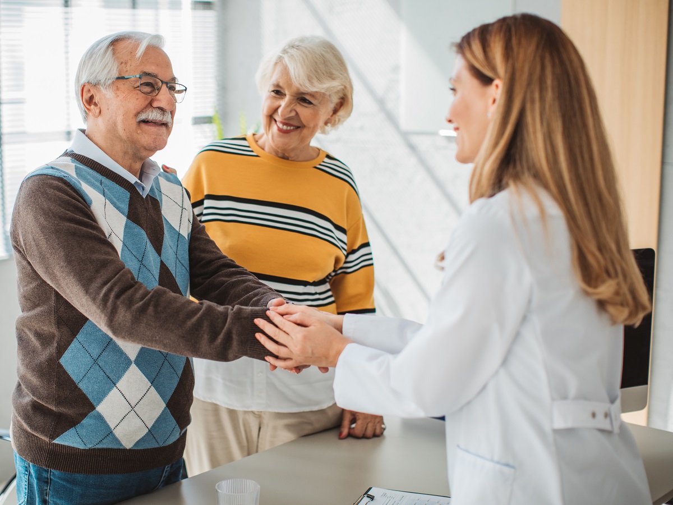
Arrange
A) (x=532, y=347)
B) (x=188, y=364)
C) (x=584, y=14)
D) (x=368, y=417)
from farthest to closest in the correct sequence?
1. (x=584, y=14)
2. (x=368, y=417)
3. (x=188, y=364)
4. (x=532, y=347)

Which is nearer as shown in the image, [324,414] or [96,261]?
[96,261]

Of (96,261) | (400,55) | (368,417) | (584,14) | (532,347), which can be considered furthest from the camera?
(400,55)

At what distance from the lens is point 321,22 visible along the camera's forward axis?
4773mm

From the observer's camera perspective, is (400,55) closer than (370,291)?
No

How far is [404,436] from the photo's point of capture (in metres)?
1.90

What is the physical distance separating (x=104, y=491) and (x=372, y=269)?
1.10 m

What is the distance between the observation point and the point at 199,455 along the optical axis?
2025 millimetres

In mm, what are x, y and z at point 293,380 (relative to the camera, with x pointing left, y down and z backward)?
(131, 391, -1954)

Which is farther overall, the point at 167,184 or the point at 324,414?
the point at 324,414

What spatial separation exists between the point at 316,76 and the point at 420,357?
1265 millimetres

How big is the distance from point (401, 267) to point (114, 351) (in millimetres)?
3247

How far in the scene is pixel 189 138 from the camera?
5180 millimetres

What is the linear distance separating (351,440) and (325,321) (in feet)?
1.55

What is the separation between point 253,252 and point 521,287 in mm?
1123

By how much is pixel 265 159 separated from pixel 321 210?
0.81 ft

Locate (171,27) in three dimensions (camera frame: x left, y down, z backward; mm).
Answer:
(1283, -1755, -4988)

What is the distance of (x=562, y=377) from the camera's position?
105 cm

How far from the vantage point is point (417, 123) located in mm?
4266

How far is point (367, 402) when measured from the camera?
1.20 m

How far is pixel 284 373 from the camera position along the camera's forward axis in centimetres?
194

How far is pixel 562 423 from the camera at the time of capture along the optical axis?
1.04 m

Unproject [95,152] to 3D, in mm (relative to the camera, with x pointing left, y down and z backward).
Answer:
(558, -232, -1483)
